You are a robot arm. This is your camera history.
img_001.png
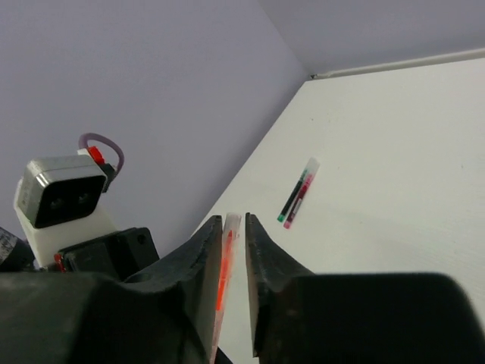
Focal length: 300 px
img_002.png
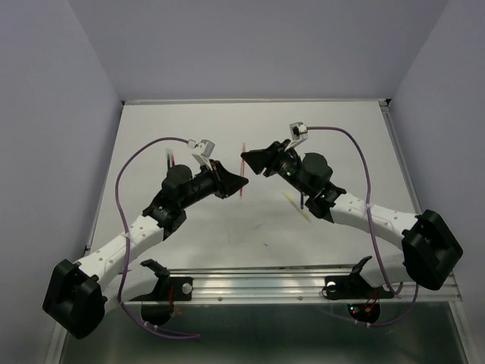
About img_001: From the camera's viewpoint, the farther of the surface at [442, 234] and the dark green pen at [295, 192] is the dark green pen at [295, 192].
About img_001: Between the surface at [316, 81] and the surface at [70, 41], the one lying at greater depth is the surface at [316, 81].
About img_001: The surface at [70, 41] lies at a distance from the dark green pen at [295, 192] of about 19.7 inches.
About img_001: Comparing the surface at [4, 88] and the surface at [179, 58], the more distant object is the surface at [179, 58].
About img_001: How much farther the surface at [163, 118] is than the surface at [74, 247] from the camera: 18.3 inches.
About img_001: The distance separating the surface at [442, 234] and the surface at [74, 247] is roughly 14.6 inches.
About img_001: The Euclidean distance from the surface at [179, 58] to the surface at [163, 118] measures 5.3 inches.
